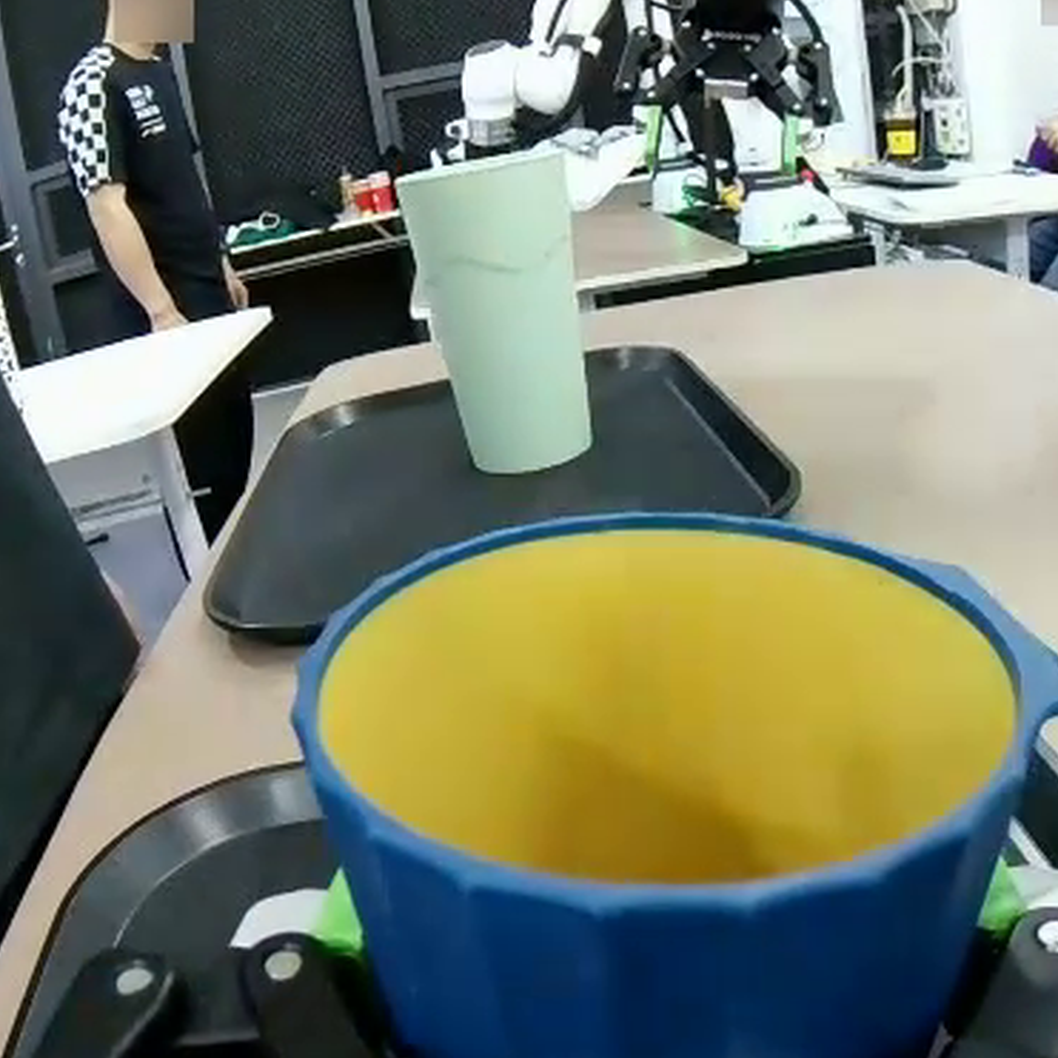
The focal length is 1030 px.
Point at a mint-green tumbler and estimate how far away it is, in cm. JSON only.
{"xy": [489, 226], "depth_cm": 47.3}
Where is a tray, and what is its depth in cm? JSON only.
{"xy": [369, 483], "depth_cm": 54.1}
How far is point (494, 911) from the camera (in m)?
0.074
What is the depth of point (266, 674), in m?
0.368
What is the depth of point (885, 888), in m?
0.075
